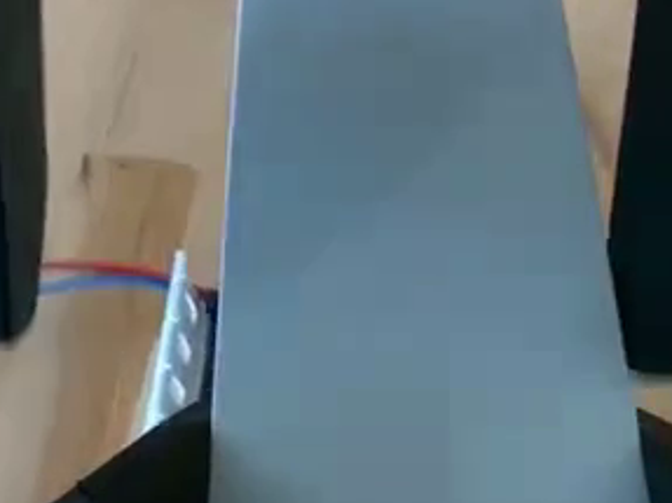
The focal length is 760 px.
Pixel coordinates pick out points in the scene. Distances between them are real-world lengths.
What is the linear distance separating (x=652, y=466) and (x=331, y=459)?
36 mm

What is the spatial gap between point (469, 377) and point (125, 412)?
0.206m

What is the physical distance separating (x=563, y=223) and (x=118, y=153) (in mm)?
250

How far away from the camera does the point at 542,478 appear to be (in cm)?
8.5

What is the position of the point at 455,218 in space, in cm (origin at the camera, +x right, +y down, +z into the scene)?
(1.6, -0.4, 10.3)

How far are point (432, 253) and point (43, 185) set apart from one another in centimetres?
5.4

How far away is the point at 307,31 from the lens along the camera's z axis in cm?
11.8

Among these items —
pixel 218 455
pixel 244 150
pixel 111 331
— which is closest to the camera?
pixel 218 455

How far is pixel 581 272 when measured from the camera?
0.098m

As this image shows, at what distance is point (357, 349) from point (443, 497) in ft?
0.068

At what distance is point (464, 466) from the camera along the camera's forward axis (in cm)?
8.7

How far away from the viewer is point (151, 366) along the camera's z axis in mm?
278

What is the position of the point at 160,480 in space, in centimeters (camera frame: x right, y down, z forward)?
(-1.8, 2.3, 7.5)

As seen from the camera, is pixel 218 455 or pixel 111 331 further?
pixel 111 331

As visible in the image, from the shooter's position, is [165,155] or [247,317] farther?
[165,155]

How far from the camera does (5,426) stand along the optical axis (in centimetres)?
27.0

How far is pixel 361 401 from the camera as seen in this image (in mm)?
92

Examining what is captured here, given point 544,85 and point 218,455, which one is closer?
point 218,455

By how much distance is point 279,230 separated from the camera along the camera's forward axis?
0.103m

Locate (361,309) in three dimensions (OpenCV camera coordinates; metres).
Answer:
(0.003, 0.008, 0.097)

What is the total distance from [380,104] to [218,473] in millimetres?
58

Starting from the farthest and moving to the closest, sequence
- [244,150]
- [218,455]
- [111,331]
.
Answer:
1. [111,331]
2. [244,150]
3. [218,455]

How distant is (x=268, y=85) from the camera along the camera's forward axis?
0.113 metres
